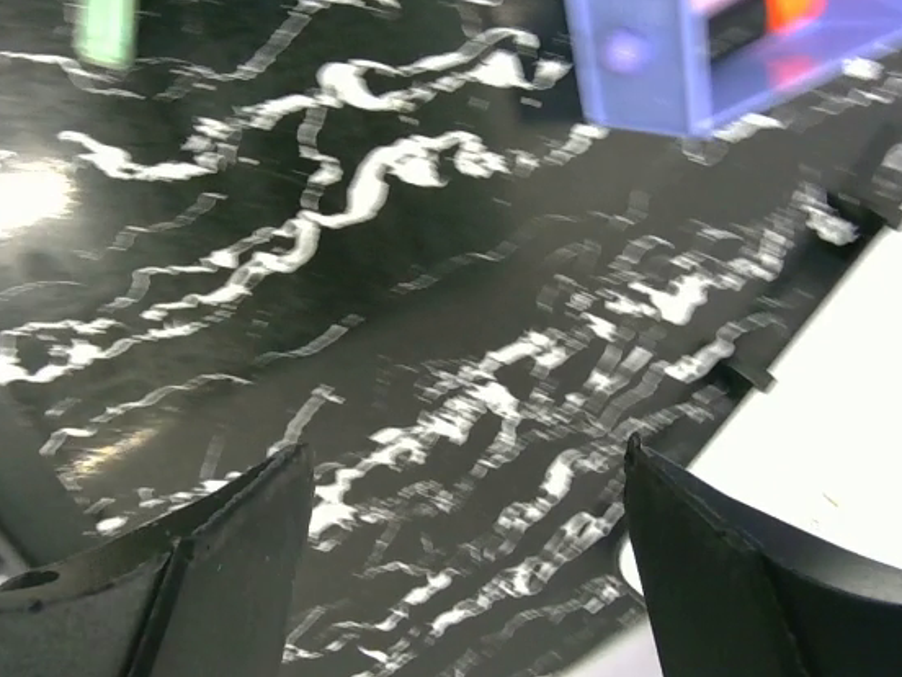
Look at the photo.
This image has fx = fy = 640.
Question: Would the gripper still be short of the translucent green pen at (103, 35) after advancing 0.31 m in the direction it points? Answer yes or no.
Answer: no

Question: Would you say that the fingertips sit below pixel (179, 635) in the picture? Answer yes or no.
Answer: no

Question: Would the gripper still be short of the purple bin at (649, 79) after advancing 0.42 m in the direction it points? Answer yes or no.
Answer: no

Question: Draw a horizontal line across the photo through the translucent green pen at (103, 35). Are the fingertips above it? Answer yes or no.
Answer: no

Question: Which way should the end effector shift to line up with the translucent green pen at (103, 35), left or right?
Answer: left

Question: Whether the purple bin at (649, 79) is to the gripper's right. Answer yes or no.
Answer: yes

